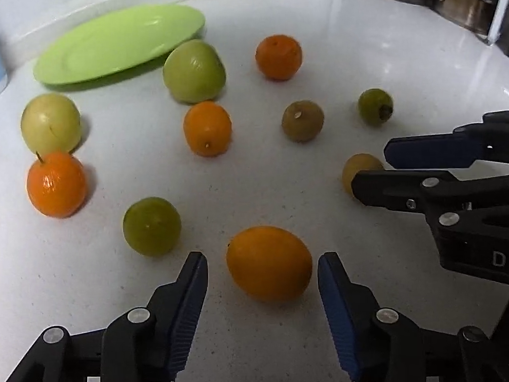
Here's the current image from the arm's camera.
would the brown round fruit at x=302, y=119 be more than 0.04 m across No.
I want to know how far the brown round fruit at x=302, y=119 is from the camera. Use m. 0.186 m.
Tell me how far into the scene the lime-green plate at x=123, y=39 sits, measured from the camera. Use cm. 32.0 cm.
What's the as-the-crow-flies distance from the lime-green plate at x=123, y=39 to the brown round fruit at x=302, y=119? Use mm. 281 mm.
